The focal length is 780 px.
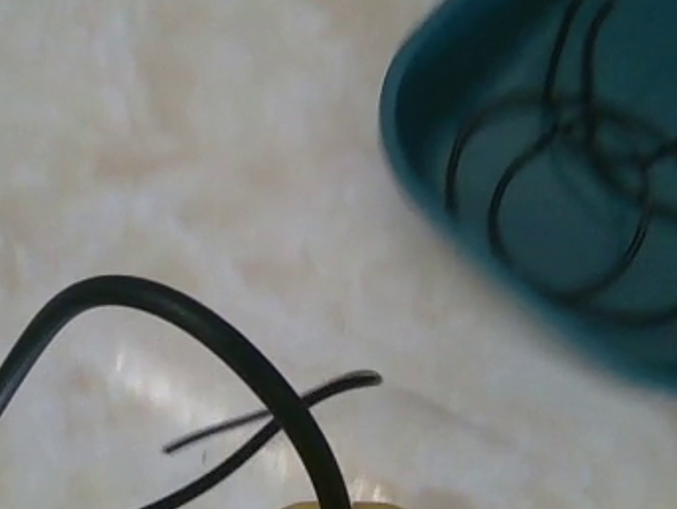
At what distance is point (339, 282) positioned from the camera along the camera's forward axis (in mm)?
317

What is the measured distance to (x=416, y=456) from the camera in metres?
0.29

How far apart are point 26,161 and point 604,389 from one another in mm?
264

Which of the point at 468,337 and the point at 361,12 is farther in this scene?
the point at 361,12

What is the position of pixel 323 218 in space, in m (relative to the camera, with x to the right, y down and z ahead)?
(-0.006, -0.015, 0.326)

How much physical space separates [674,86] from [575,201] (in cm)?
6.5

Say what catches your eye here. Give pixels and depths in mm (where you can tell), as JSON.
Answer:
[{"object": "teal tray", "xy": [658, 46], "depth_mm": 326}, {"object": "looping black cable", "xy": [121, 286]}, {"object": "teal bin", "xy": [412, 155]}]

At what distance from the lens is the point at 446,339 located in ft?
1.00

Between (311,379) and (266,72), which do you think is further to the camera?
(266,72)

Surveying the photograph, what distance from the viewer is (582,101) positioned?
1.058ft

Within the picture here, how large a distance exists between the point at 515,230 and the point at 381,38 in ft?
0.35

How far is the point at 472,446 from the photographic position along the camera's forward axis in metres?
0.29

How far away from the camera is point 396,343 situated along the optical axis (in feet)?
1.01

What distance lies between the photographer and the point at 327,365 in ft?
1.01

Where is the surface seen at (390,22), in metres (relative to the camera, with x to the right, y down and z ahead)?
(0.023, -0.103, 0.347)

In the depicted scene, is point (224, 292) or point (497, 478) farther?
point (224, 292)

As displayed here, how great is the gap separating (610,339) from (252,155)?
16.5 cm

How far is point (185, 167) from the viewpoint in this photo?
33.9cm
